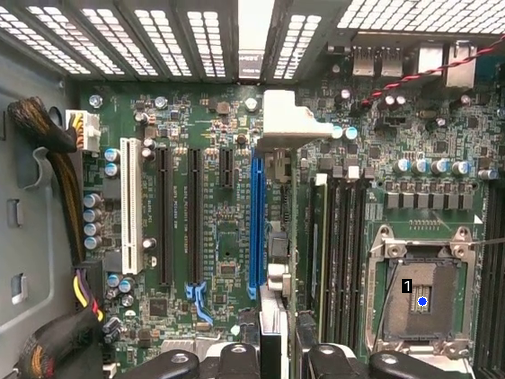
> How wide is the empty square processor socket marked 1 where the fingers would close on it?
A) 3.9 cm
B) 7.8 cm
B) 7.8 cm
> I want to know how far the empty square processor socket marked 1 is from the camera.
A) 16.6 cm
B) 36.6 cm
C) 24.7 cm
C) 24.7 cm
